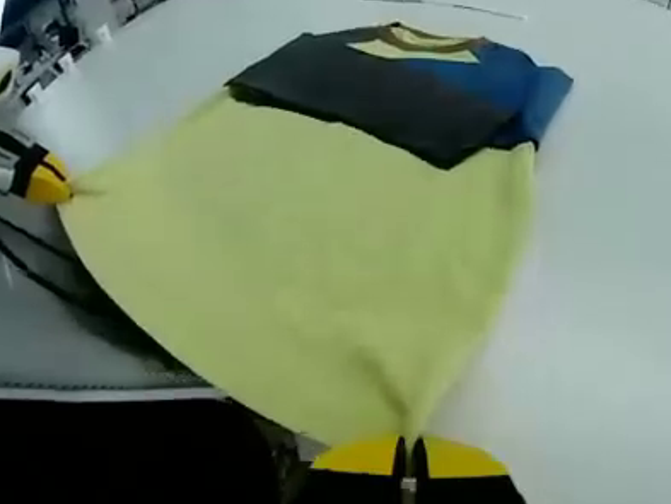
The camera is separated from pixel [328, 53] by 37 centimeters.
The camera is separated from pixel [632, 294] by 15 centimeters.
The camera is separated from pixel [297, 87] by 33 centimeters.
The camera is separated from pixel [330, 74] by 34 centimeters.
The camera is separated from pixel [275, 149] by 27 centimeters.
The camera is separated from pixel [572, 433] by 13 centimeters.
